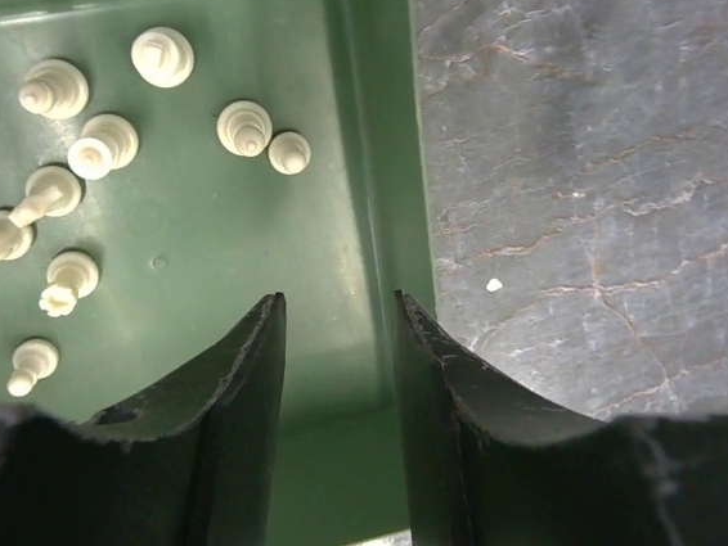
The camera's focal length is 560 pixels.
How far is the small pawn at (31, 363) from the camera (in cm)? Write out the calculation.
Actual size ≈ 2.2 cm
Edge pixels: (7, 388), (50, 344)
Apparent size = √((50 − 7)² + (388 − 344)²) = 62 px
Distance from the camera = focal length × actual size ÷ apparent size = 560 × 2.2 ÷ 62 = 19.9 cm
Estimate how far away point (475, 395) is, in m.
0.082
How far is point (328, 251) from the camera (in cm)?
23.0
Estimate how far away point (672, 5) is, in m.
0.231
